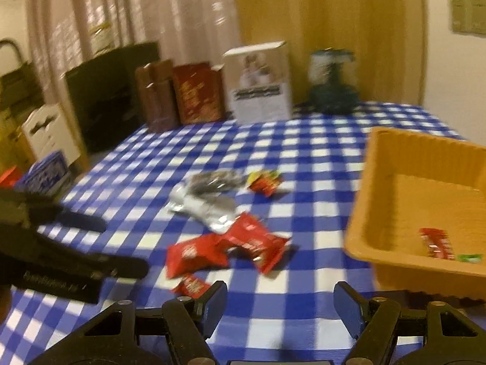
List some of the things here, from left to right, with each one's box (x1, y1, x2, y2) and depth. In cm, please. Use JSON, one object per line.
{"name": "black monitor", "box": [65, 43, 160, 153], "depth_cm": 73.9}
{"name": "glass jar", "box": [89, 21, 115, 57], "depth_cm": 67.2}
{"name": "brown box", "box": [135, 60, 180, 132], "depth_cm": 58.4}
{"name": "red snack packet", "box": [166, 233, 228, 279], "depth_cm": 26.5}
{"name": "silver snack packet", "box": [166, 183, 238, 234], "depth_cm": 33.1}
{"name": "red snack packet", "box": [172, 273, 210, 299], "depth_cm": 23.9}
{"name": "brown box", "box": [173, 62, 225, 124], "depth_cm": 58.9}
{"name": "silver snack packet", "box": [187, 170, 244, 194], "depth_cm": 38.2}
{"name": "red snack packet", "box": [220, 212, 290, 275], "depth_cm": 25.6}
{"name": "white cardboard box", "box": [223, 41, 293, 124], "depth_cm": 54.3}
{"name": "red snack packet", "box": [249, 176, 281, 197], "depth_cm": 35.5}
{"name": "clear plastic container", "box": [308, 49, 359, 114], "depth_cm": 54.7}
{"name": "red snack packet", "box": [419, 228, 455, 260], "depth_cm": 23.6}
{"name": "green candy wrapper", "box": [456, 254, 482, 263], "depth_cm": 21.5}

